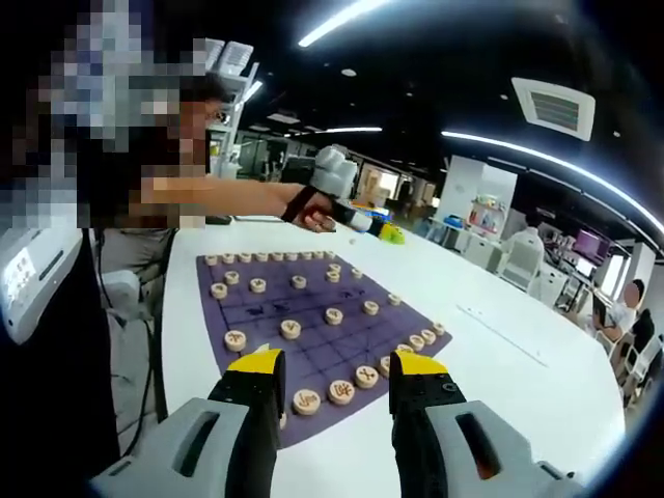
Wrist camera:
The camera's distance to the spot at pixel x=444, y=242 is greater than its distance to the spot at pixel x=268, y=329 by 375.3 cm.
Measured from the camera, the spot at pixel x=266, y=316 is 29.8 cm away.
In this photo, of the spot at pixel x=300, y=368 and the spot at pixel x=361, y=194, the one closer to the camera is the spot at pixel x=300, y=368.
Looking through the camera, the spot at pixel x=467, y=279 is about 69.0 cm away.
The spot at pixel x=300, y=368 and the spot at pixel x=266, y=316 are 10.2 cm apart.
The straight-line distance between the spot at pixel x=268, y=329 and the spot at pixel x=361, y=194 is 558.7 cm.
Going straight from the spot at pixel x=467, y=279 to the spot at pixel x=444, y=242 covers 375.4 cm.
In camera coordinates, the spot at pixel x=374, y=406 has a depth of 19.5 cm.
